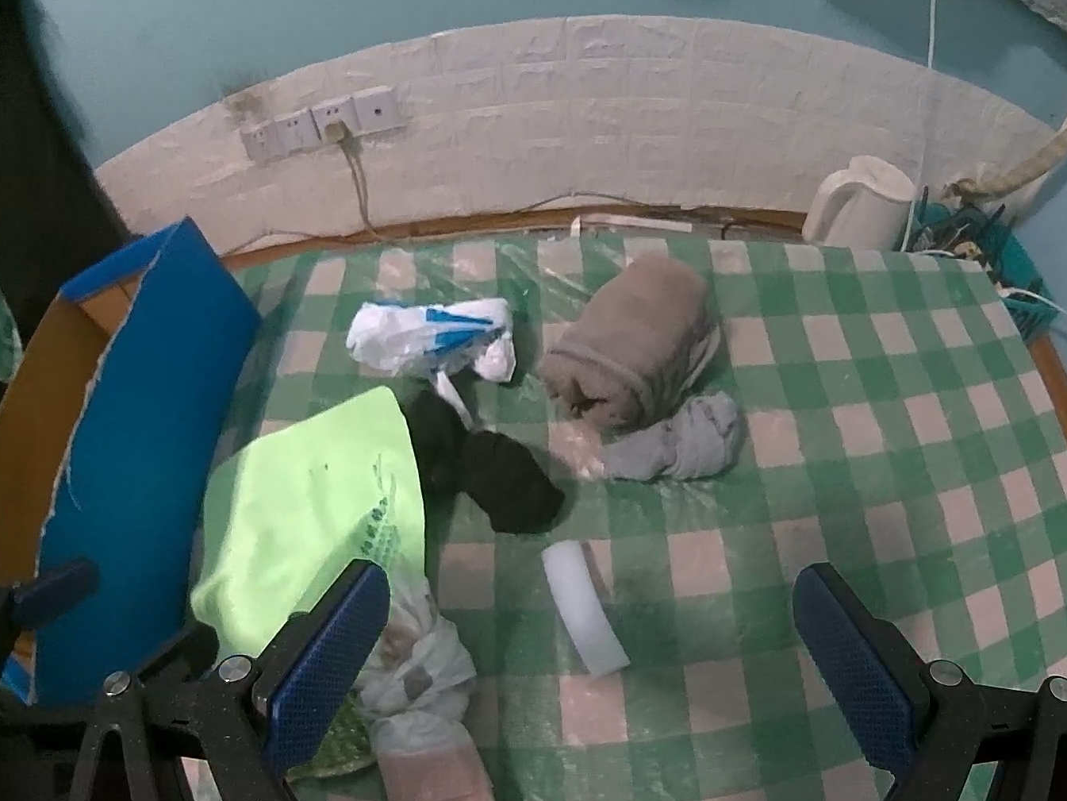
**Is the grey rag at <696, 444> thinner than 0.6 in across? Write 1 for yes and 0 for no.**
0

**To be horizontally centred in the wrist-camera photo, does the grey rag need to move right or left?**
left

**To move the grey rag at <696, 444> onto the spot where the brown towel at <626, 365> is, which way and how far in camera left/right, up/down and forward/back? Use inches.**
left 1.5, up 1.5, back 0.4

